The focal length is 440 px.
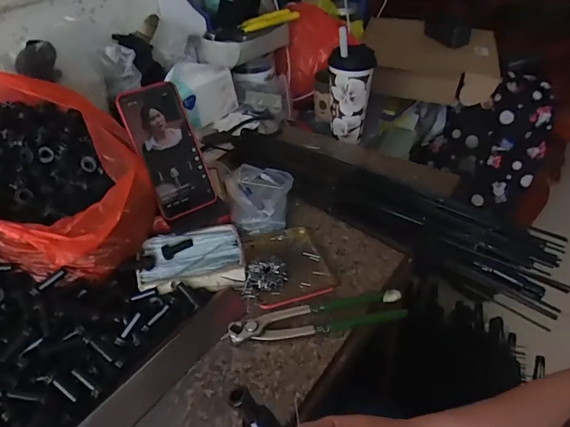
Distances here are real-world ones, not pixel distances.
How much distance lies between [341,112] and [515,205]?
0.807m

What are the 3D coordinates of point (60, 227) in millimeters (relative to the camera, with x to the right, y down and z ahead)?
(-229, 14, 450)

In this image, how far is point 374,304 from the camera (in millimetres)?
511

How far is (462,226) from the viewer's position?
60.3 cm

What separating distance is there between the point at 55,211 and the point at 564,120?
128.9 centimetres

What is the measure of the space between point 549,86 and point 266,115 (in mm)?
895

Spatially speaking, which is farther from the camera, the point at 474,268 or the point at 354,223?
the point at 354,223

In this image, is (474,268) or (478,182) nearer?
(474,268)

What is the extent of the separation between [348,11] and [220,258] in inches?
34.92

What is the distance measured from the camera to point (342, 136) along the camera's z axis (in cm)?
89.3

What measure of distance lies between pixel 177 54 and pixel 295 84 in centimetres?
25.7

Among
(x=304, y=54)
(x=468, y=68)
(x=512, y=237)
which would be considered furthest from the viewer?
(x=468, y=68)

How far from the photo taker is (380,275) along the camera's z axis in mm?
556

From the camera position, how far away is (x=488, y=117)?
1.292m

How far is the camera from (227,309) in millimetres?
517

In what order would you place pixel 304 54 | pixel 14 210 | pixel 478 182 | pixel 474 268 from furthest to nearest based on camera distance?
pixel 478 182 → pixel 304 54 → pixel 474 268 → pixel 14 210

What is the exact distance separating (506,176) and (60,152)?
47.29 inches

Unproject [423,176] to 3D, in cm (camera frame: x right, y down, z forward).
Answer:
(21.9, -5.8, 70.2)

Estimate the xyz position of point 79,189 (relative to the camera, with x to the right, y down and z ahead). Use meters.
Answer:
(-0.237, -0.028, 0.511)

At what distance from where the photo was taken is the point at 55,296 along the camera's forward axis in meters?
0.446

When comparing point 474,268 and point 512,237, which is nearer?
point 474,268

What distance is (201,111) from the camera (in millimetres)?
823

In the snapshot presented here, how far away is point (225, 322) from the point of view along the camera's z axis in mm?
511
